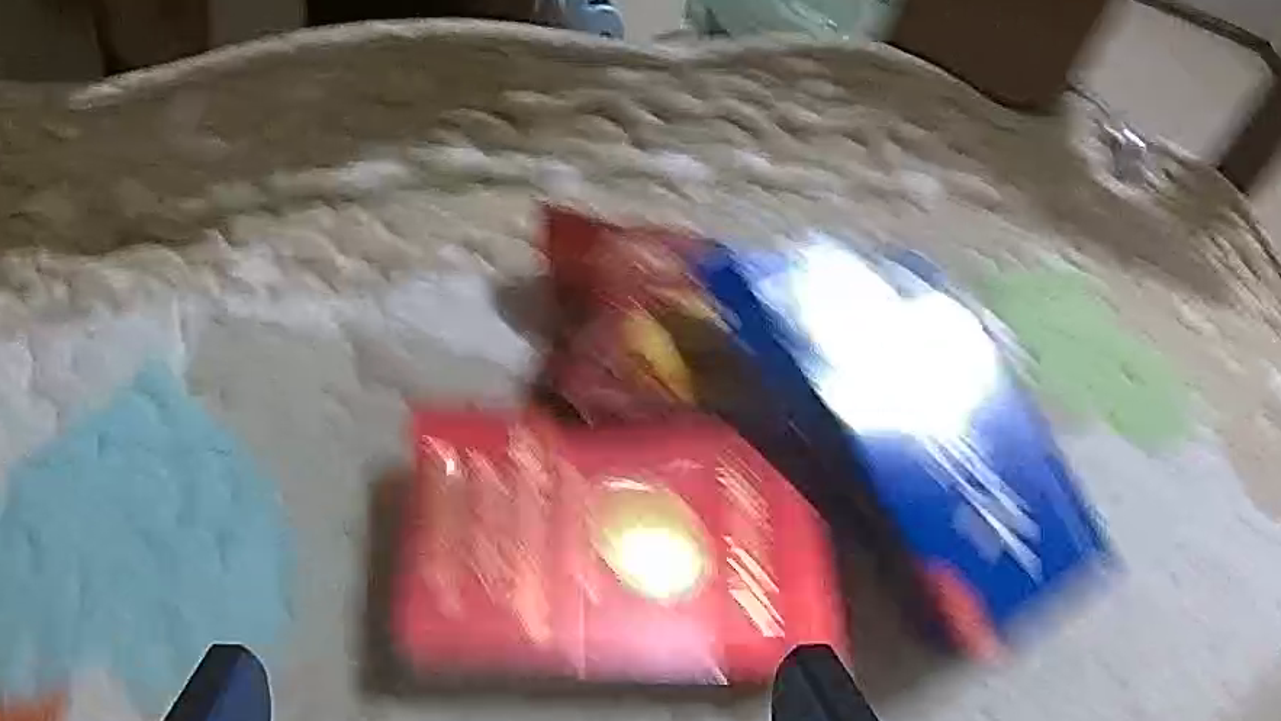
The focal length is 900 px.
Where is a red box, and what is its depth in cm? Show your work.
Position in the image: (630, 550)
Edge pixels: (406, 541), (832, 554)
Size in the image = √((832 - 406)² + (554 - 541)²) = 426 px
Physical size ≈ 8.8 cm
Distance from the camera = focal length · physical size / size in the image = 900 · 8.8 / 426 = 18.6 cm
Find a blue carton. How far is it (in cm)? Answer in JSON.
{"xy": [879, 367], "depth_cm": 18.1}
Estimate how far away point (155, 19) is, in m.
0.192
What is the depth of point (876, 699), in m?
0.192
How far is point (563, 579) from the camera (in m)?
0.171
